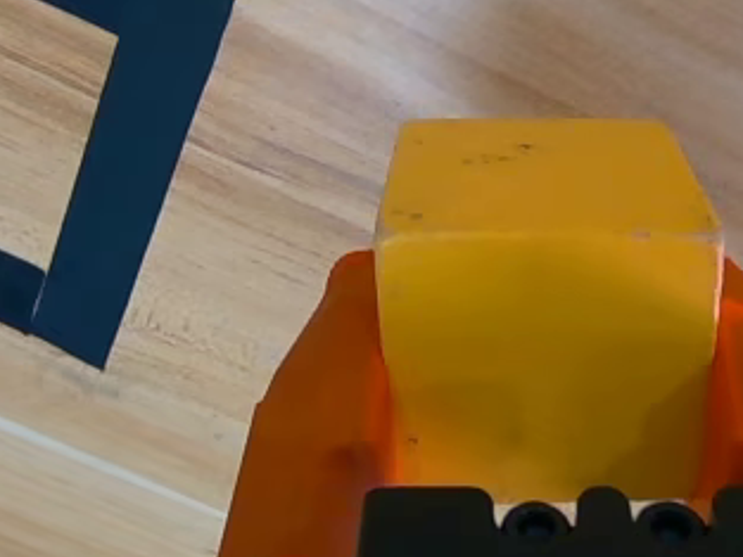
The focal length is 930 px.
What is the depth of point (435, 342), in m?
0.118
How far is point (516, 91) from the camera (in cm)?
19.1
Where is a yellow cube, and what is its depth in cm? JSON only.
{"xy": [549, 247], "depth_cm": 11.2}
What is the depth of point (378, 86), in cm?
19.3
